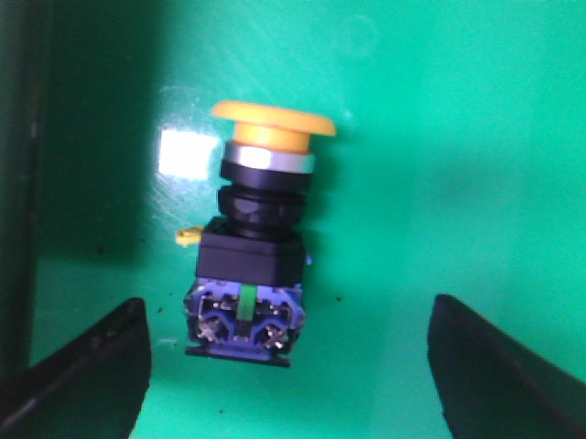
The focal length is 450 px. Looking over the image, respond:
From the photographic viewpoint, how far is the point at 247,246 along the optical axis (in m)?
0.14

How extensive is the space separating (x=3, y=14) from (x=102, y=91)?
0.05 meters

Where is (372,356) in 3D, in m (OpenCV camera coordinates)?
(0.030, 0.058, 0.178)

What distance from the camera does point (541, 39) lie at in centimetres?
17.2

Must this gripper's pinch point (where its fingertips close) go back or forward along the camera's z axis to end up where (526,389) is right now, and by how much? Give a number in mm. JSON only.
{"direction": "back", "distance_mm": 43}

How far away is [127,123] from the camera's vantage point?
0.535 ft

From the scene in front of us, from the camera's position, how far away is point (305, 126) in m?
0.14

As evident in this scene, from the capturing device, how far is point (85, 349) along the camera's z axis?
0.283ft

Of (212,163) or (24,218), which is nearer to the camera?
(24,218)

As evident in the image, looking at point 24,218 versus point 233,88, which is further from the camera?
point 233,88

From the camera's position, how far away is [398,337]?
0.585 ft

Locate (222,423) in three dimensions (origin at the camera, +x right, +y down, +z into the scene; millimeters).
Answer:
(-29, 84, 177)

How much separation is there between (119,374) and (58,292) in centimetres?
9.0

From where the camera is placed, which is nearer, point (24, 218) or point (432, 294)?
point (24, 218)

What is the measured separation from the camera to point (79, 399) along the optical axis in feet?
0.25

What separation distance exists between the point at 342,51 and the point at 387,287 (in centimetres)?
9.2

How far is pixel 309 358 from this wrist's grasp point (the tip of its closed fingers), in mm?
65

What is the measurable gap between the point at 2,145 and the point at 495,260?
0.555 ft

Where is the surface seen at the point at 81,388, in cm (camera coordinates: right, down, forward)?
(-3.7, 3.1, 7.8)

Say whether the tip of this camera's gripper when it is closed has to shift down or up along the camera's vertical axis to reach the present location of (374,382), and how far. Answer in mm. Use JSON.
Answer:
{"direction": "down", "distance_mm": 37}

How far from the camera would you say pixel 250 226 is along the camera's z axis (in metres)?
0.14

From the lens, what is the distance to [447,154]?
6.80 inches

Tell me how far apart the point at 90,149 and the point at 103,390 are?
103 millimetres

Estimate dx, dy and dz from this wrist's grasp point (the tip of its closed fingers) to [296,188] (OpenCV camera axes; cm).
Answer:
(-0.1, -3.9, 2.8)

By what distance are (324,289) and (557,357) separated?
99 mm
